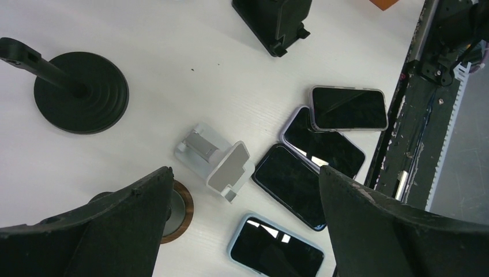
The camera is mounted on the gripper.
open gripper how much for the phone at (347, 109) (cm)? Somewhere near 7.1 centimeters.
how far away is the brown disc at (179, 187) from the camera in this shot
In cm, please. That's 35.9 centimeters.
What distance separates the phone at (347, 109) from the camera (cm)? It's roughly 42.1 centimeters from the lens.
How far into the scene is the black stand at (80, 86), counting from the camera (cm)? That's 31.3 centimeters.
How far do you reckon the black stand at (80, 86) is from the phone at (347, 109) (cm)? I get 39.6 centimeters.
